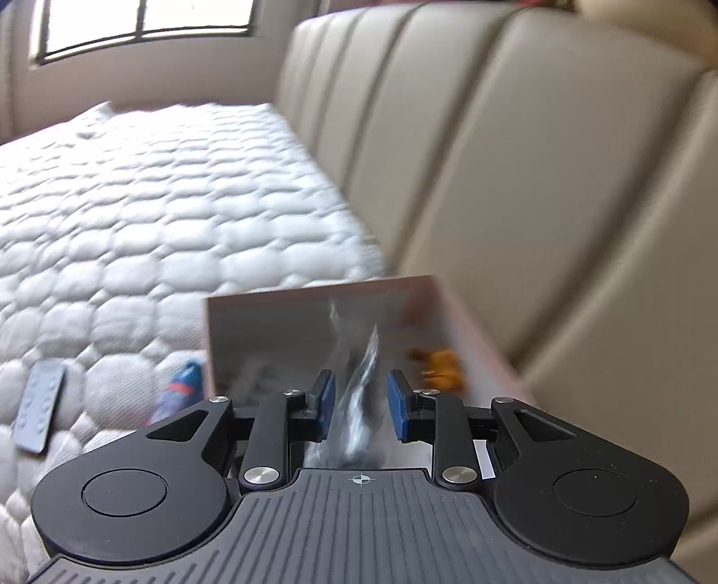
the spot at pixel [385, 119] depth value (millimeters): 389
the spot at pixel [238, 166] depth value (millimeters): 558
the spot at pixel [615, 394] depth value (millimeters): 162
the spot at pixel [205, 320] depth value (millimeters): 202
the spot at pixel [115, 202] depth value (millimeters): 400
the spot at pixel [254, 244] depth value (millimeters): 393
